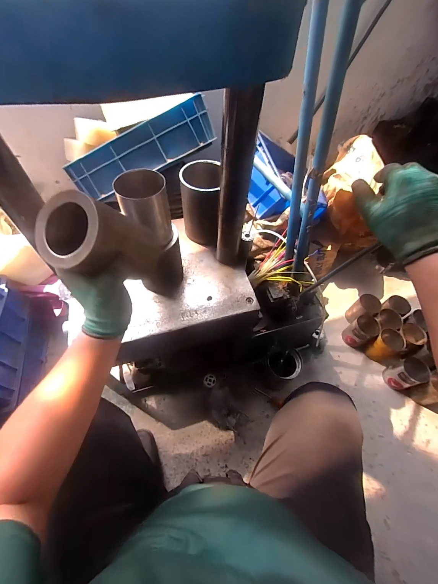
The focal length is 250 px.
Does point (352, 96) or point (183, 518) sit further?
point (352, 96)

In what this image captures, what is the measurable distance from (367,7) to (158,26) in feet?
3.342

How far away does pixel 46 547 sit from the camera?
0.399 metres

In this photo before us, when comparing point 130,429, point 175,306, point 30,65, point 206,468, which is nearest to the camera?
point 30,65

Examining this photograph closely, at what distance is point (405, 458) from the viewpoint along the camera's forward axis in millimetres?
834

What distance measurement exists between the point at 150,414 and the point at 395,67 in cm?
165.6

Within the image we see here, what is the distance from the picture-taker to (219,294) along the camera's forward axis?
0.657m

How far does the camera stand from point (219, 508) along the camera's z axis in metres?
0.357

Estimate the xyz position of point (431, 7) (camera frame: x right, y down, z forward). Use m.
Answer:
(0.707, -0.947, 0.834)

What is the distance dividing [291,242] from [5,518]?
0.725 meters

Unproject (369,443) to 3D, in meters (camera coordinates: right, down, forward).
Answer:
(0.522, 0.527, 0.870)

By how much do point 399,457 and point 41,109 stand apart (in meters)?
1.624

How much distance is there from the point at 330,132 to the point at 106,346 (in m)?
0.532

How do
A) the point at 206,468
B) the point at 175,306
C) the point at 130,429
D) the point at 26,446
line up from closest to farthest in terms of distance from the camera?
the point at 26,446, the point at 130,429, the point at 175,306, the point at 206,468

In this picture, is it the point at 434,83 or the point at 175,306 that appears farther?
the point at 434,83

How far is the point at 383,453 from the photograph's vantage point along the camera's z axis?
845mm

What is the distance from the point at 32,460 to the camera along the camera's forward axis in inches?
11.75

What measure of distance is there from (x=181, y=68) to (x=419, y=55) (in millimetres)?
1284

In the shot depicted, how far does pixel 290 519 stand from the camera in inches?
12.74

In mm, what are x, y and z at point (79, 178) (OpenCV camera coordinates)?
(-397, -323, 714)

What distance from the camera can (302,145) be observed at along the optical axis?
0.537 meters

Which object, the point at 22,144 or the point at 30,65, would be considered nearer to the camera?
the point at 30,65

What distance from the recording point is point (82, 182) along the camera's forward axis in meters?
0.723
